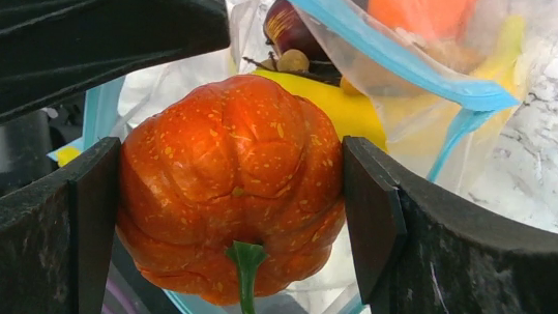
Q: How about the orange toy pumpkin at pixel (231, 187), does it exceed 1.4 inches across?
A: Yep
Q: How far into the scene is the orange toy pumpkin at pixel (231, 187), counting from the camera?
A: 120 millimeters
